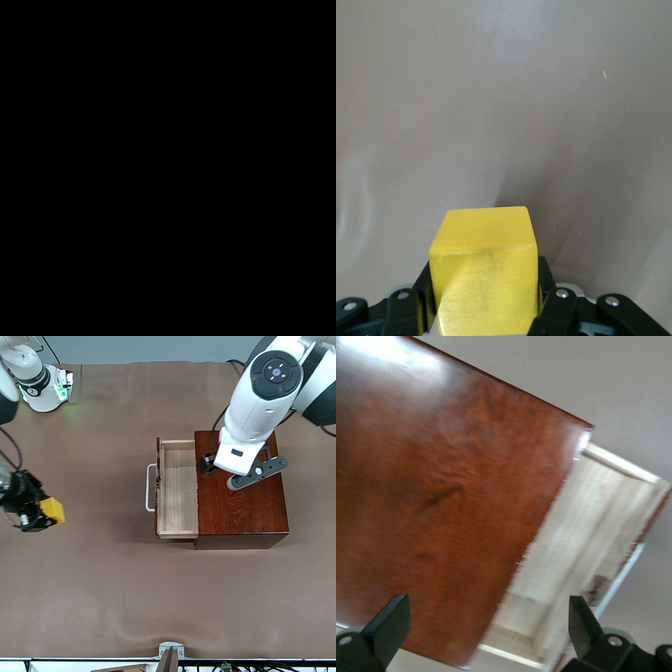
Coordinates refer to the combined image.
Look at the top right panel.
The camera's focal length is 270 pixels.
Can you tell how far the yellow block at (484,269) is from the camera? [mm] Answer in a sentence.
From where the picture was taken, the yellow block at (484,269) is about 128mm away.
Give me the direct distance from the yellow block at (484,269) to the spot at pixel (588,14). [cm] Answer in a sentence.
The real-world distance between the yellow block at (484,269) and the spot at pixel (588,14) is approximately 33.5cm.
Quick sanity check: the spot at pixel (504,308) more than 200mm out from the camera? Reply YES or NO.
NO
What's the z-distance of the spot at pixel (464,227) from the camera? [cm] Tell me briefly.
The depth of the spot at pixel (464,227) is 14.4cm.
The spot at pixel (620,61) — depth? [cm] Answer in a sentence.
The spot at pixel (620,61) lies at roughly 34.7cm from the camera.
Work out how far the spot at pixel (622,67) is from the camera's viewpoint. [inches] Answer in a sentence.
The z-distance from the camera to the spot at pixel (622,67) is 13.7in.
